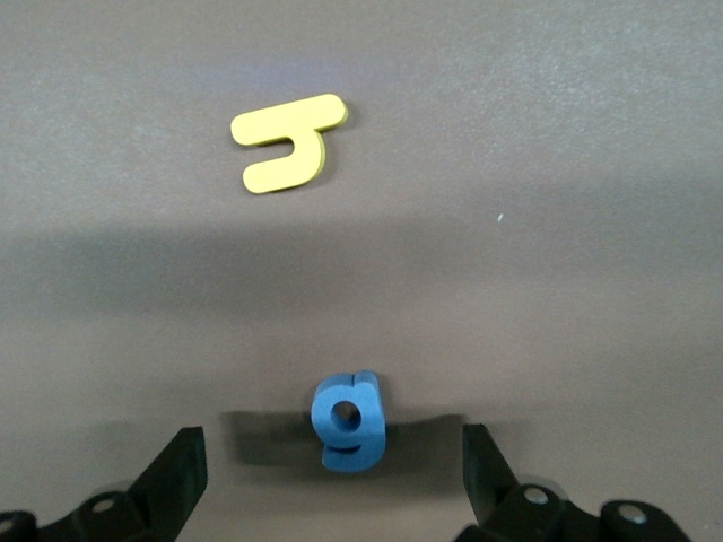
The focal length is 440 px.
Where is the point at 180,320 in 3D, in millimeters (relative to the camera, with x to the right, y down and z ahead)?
(-62, 16, 148)

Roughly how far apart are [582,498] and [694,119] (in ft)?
0.430

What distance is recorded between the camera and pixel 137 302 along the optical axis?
147mm

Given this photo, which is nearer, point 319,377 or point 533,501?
point 533,501

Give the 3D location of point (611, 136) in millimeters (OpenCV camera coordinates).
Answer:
(74, -41, 130)

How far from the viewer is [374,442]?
145mm

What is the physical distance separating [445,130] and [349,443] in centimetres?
10.5

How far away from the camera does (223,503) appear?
16.2 centimetres

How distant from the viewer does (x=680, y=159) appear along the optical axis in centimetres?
13.1

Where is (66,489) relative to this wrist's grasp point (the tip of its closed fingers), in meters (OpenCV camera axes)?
(-0.102, 0.023, 0.001)

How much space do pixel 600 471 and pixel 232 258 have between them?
0.484 ft

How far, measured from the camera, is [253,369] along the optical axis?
15.1cm

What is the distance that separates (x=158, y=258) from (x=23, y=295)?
2.01 inches

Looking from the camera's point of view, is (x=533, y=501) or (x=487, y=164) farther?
(x=487, y=164)

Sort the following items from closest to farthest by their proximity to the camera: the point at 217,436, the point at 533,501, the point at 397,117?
1. the point at 533,501
2. the point at 397,117
3. the point at 217,436

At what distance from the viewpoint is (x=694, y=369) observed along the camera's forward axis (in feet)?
0.473

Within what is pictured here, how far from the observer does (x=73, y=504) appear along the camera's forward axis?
0.543ft

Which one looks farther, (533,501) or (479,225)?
(479,225)

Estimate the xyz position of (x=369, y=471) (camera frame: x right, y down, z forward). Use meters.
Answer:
(0.002, 0.072, 0.157)

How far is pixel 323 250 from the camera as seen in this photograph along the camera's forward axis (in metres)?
0.141

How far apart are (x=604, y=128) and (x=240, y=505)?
0.179 m

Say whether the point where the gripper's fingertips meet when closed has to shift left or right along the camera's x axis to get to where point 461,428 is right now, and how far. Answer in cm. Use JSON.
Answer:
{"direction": "right", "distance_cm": 4.5}

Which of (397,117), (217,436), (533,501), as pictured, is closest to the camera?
(533,501)

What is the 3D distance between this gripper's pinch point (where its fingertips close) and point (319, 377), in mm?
28

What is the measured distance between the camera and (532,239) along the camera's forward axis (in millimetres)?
137

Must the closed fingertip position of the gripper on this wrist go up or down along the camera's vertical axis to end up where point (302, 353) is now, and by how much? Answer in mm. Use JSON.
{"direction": "up", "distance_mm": 32}

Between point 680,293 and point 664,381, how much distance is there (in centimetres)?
3.1
